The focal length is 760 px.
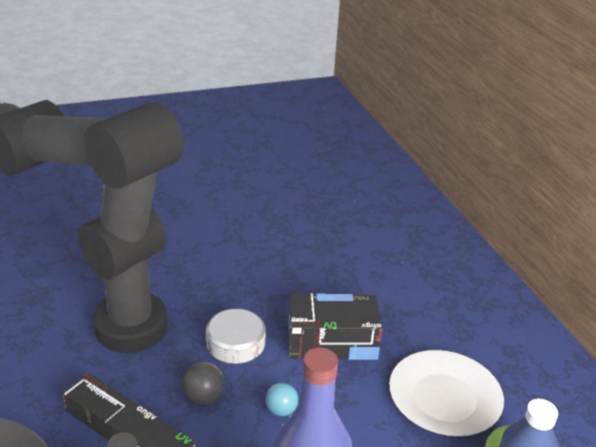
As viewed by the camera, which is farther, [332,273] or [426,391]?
[332,273]

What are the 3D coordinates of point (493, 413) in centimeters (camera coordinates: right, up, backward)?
(25.9, -25.2, -101.4)

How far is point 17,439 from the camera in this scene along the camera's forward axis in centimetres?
92.2

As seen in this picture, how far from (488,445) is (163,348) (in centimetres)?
46.9

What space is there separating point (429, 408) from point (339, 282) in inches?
11.29

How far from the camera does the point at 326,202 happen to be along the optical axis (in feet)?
4.717

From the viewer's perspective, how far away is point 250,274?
49.27 inches

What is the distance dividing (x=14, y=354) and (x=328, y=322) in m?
0.446

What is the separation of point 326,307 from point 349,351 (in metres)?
0.071

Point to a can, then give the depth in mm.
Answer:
(236,336), 1080 mm

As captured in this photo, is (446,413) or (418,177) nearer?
(446,413)

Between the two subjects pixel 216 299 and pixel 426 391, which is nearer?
pixel 426 391

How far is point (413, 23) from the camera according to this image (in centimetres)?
148.9

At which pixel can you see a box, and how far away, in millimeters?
[334, 325], 1070 millimeters

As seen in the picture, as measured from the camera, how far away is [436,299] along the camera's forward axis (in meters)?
1.222

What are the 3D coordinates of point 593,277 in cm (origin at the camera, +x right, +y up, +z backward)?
(42.7, -7.7, -110.0)

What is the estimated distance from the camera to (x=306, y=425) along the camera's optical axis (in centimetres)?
70.4

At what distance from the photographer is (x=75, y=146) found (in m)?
0.937

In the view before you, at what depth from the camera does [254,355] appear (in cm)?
108.6
